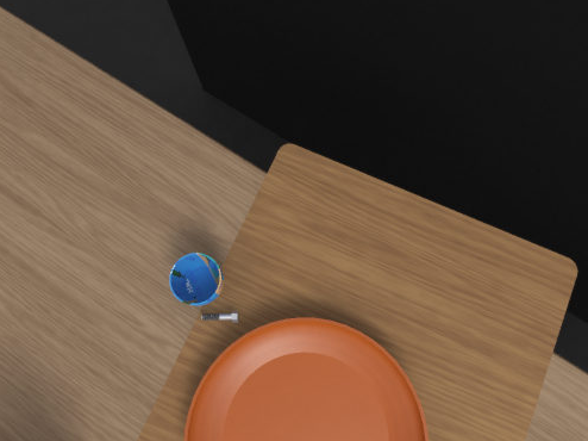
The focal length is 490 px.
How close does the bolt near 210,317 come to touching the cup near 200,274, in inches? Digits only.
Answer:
0.4
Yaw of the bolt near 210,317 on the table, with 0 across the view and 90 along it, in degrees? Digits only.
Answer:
1
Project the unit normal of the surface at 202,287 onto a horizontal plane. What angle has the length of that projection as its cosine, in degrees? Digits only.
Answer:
90
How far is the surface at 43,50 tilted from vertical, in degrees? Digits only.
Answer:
90
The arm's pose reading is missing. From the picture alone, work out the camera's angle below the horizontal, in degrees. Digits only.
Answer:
76
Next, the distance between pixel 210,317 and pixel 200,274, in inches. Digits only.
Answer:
1.6
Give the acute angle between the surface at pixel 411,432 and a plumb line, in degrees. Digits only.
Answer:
59
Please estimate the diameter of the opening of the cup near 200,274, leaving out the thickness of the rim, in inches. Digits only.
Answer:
1.7
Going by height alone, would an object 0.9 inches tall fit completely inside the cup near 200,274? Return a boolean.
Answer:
True
